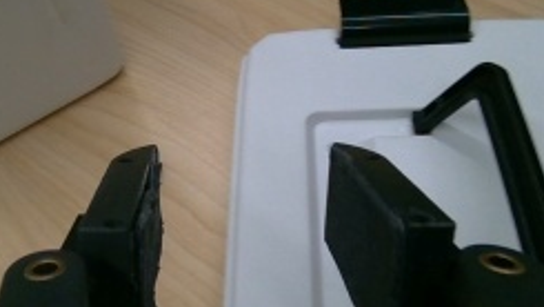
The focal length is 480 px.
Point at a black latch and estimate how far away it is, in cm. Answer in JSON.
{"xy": [405, 16], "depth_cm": 25.6}
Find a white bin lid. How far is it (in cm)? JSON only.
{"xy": [422, 159], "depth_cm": 22.6}
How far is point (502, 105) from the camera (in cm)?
18.5
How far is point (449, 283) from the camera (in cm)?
7.0
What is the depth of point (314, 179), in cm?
23.0
